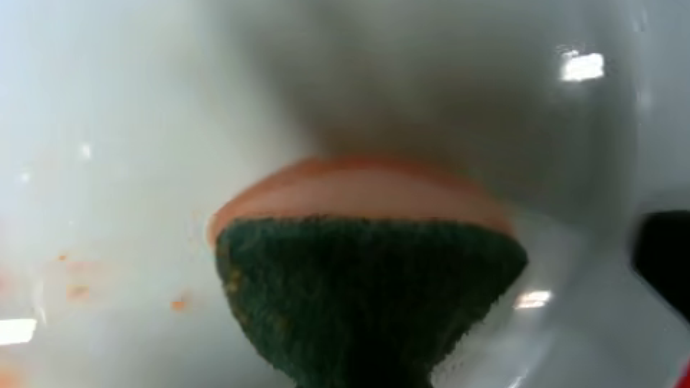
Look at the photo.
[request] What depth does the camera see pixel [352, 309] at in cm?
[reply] 6.5 centimeters
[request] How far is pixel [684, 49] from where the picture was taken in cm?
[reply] 9.7 centimeters
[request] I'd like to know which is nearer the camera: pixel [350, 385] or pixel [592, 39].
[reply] Pixel [350, 385]
